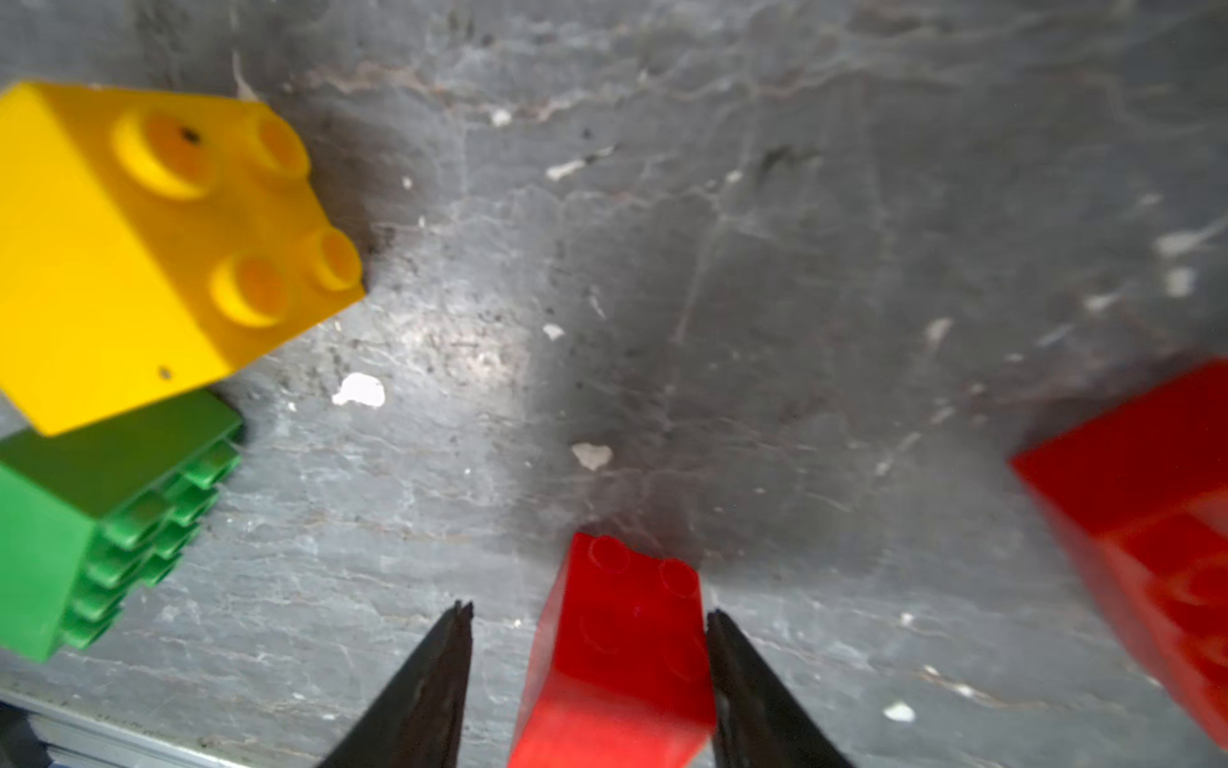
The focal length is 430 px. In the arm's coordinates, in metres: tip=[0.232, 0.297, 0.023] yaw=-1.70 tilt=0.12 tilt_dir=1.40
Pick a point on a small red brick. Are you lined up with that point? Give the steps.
Small red brick: pixel (617, 638)
Going straight down, the gripper lands at: (594, 631)
Offset right in the image ≈ 0.005 m
Offset up in the image ≈ 0.008 m
Image right, in the arm's axes = (cos(yaw), sin(yaw)) = (cos(-1.70), sin(-1.70)) = (-0.129, -0.992)
Image up, in the arm's axes = (-sin(yaw), cos(yaw)) = (0.992, -0.129)
Move = offset right × image right + offset up × image up = 0.005 × (-0.129, -0.992) + 0.008 × (0.992, -0.129) = (0.007, -0.006) m
New position = tip + move = (0.232, 0.297) + (0.007, -0.006) = (0.239, 0.291) m
Length of the move = √(0.007² + (-0.006)²) = 0.009 m
Lined up (within 0.02 m)? 0.009 < 0.02, so yes
